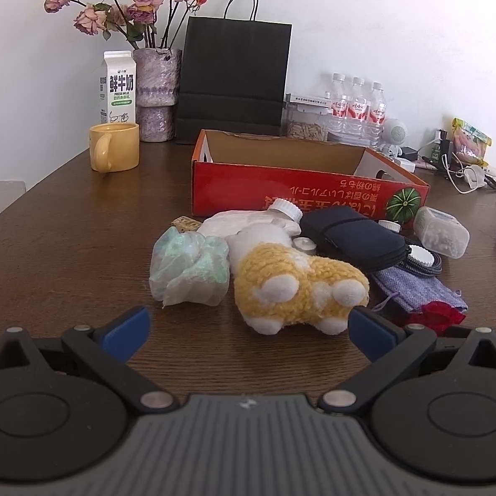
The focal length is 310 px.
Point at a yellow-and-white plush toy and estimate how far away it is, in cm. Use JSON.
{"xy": [293, 287], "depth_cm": 20.5}
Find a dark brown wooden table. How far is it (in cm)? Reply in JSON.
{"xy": [42, 254], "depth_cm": 28.2}
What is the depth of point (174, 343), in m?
0.212
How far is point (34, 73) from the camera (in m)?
0.703
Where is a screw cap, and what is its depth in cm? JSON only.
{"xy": [286, 209], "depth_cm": 35.2}
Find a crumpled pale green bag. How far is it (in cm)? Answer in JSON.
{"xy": [189, 270], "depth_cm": 21.9}
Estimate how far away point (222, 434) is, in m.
0.048
